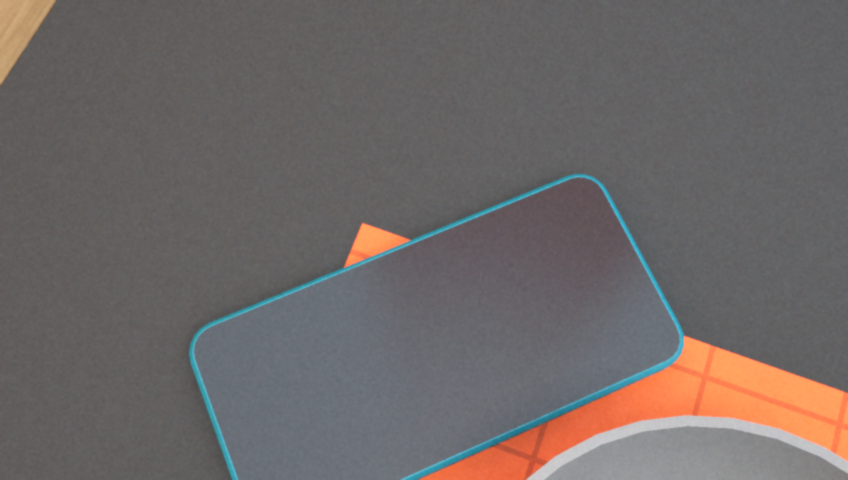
How far is it from the surface at (337, 293) over to the phone located at (438, 344)?
A: 0.040 m
B: 0.011 m
C: 0.021 m
Answer: A: 0.040 m
what depth is the phone located at (438, 344) at
A: 0.317 m
B: 0.664 m
Answer: A: 0.317 m
Which is closest to the camera between the surface at (785, 461) and the surface at (614, 378)?
A: the surface at (785, 461)
B: the surface at (614, 378)
Answer: A: the surface at (785, 461)
What is the distance between the camera and the surface at (543, 334)?
A: 0.318 m
B: 0.478 m
C: 0.211 m
Answer: A: 0.318 m
The surface at (574, 184) — depth?
A: 0.680 m
B: 0.336 m
Answer: B: 0.336 m
